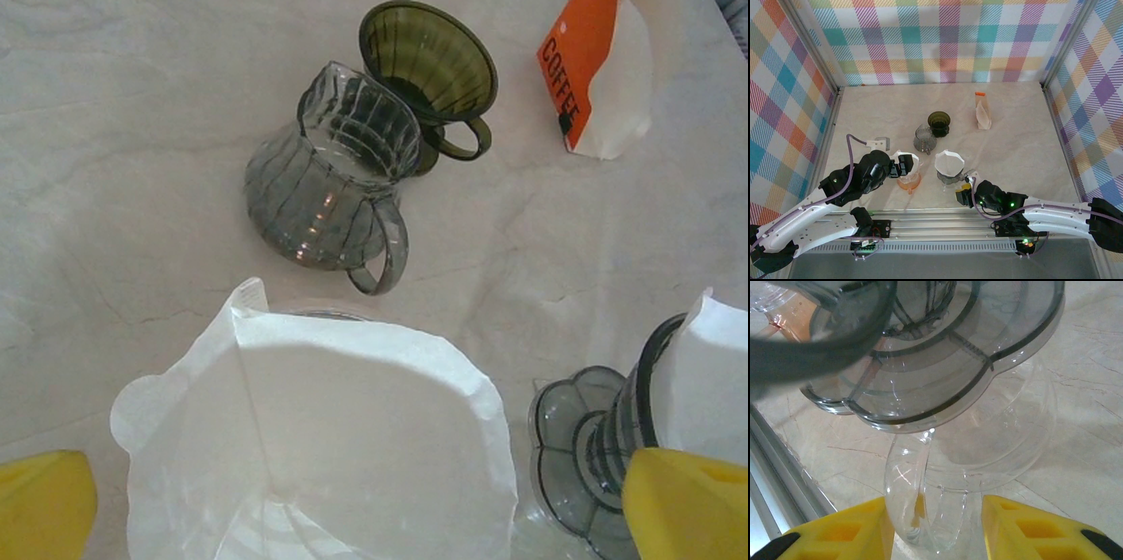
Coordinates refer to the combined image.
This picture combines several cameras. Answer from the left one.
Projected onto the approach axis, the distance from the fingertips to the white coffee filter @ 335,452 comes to 7.7 centimetres.
